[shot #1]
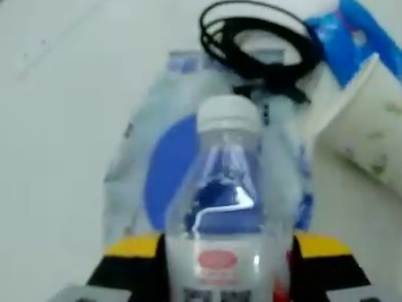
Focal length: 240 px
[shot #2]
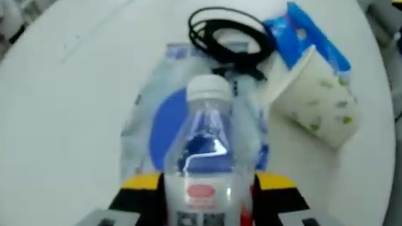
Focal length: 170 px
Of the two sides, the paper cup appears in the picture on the right.
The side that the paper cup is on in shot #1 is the right.
